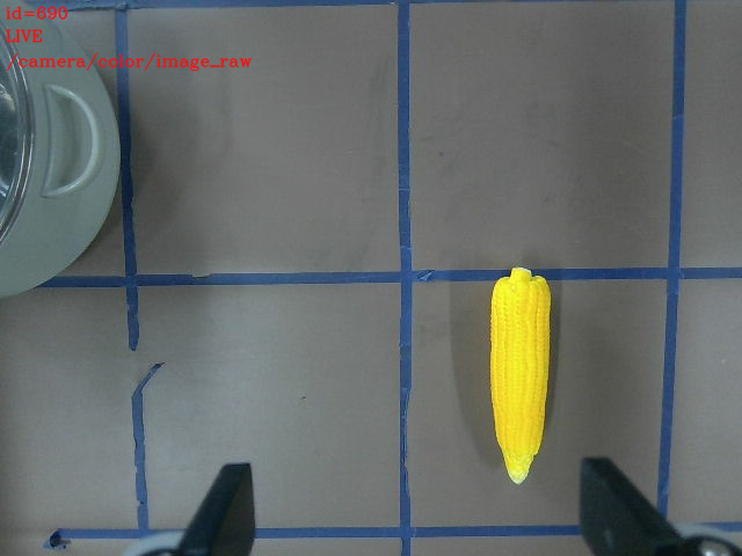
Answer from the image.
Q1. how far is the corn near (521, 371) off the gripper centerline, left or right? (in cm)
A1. 10.5 cm right

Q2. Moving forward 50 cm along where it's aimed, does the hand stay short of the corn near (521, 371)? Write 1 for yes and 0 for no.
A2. 0

